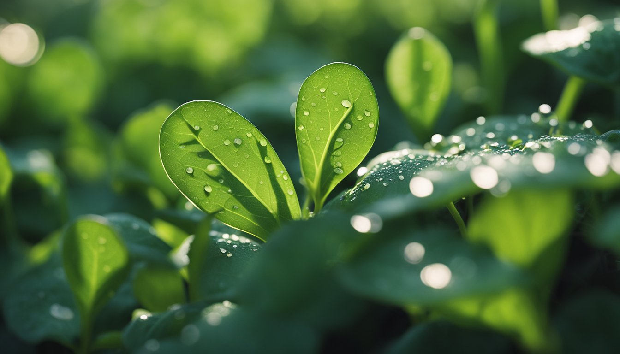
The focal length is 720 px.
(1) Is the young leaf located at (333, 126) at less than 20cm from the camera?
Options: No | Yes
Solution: Yes
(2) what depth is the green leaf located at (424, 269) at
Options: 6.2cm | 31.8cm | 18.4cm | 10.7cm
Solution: 10.7cm
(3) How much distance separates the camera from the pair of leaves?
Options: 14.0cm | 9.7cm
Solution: 14.0cm
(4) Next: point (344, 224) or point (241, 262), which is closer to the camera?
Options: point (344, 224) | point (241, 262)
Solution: point (344, 224)
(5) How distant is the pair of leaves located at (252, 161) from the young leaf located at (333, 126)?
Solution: 1.7cm
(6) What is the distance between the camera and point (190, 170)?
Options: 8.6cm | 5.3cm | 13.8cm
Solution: 13.8cm
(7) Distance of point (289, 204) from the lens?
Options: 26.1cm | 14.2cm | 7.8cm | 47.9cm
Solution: 14.2cm
